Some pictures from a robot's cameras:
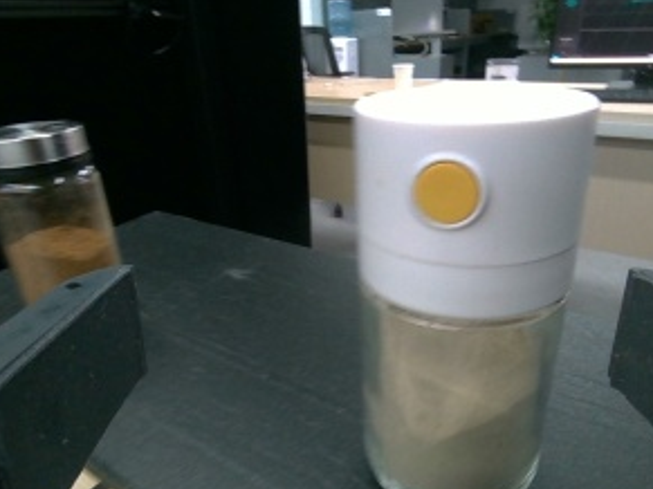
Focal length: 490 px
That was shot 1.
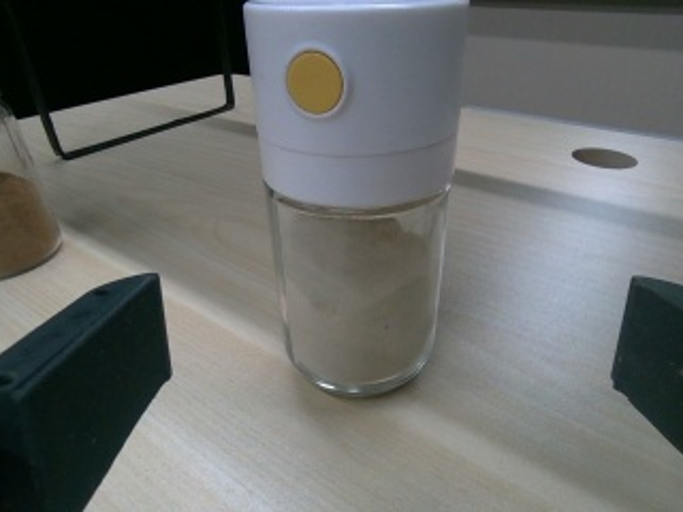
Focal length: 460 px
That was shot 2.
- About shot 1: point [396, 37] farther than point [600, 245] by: 3.3 m
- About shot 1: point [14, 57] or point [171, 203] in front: point [14, 57]
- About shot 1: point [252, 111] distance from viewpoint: 1.3 m
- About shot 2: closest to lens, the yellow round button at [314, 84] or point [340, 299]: the yellow round button at [314, 84]
